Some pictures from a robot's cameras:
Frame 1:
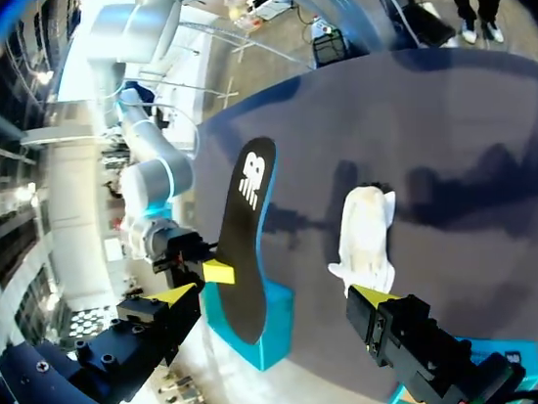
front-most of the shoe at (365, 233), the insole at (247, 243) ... insole
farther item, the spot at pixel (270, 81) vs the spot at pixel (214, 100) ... spot at pixel (214, 100)
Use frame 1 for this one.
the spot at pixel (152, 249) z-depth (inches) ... 12.8
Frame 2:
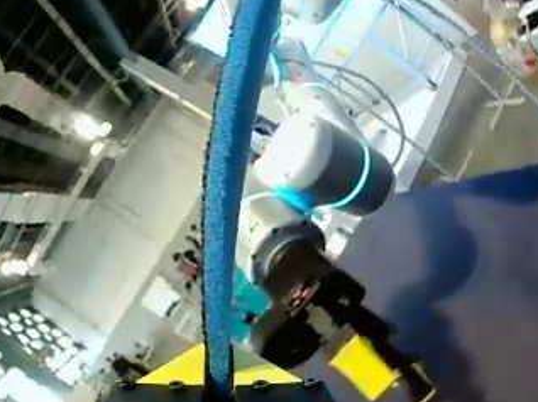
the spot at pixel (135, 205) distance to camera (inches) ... 311.9
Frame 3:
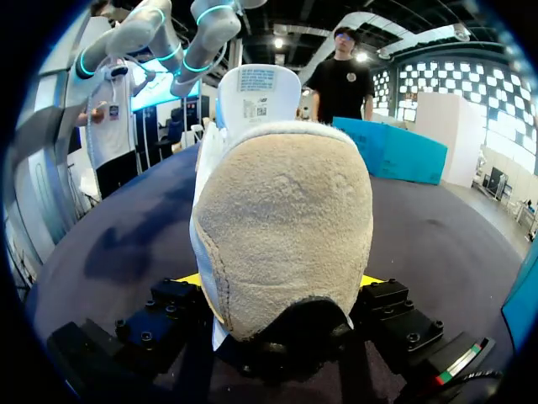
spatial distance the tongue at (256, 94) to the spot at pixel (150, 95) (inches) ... 90.0
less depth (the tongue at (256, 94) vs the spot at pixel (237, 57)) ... tongue at (256, 94)
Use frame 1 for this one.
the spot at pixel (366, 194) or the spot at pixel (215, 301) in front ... spot at pixel (366, 194)
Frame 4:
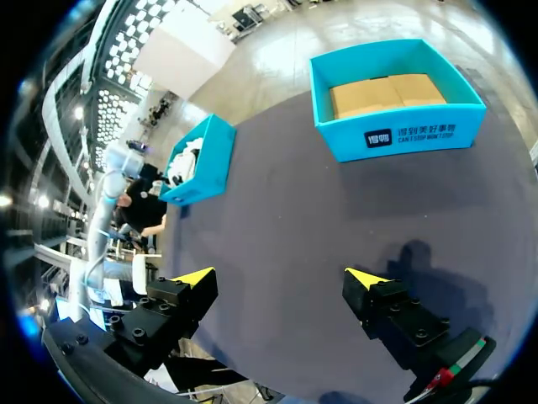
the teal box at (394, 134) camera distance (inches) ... 10.7
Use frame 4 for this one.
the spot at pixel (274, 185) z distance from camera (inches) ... 19.6
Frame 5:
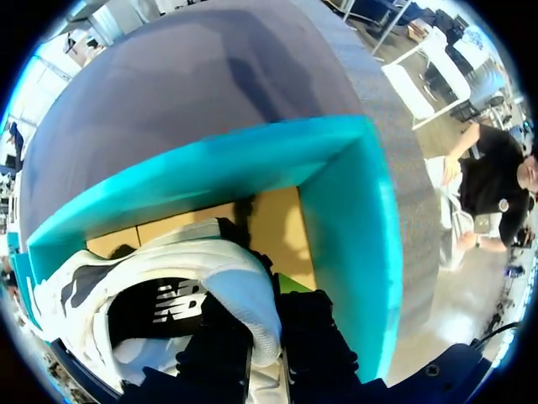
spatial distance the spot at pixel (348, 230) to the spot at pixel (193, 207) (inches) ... 5.8
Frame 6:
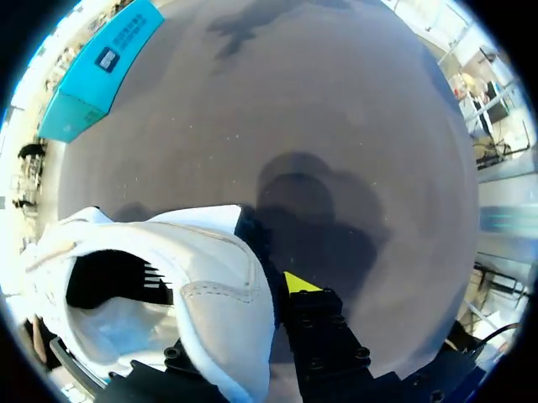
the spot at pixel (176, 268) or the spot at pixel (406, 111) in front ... spot at pixel (176, 268)
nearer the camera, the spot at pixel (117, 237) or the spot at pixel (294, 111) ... spot at pixel (117, 237)
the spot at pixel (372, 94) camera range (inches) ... 5.9
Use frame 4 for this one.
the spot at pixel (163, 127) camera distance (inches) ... 210.6
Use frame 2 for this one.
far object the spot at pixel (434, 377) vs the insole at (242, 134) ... spot at pixel (434, 377)
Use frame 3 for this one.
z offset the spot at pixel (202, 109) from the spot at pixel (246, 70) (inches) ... 152.9
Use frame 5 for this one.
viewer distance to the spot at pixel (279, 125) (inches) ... 2.4
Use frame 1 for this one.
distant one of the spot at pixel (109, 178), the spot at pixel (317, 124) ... spot at pixel (109, 178)
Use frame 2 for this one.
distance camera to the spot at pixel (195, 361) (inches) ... 3.8
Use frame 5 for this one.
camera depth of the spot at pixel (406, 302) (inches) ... 7.9
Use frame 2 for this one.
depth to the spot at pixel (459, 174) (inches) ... 82.7
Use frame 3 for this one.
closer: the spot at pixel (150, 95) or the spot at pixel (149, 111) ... spot at pixel (150, 95)
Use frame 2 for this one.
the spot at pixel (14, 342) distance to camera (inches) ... 249.2
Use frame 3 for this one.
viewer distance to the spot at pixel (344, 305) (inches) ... 2.4
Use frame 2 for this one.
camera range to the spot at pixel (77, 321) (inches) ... 299.9
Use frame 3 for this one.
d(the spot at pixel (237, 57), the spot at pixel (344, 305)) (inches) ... 275.8
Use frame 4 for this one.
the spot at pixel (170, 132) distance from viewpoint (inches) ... 176.0
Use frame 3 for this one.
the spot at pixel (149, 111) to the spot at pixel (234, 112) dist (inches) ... 120.8
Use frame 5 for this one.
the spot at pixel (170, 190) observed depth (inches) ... 3.4
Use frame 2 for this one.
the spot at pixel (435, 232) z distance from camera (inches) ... 24.9
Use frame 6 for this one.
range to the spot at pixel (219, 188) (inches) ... 6.5
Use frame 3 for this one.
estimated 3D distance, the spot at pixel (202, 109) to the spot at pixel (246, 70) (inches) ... 201.6
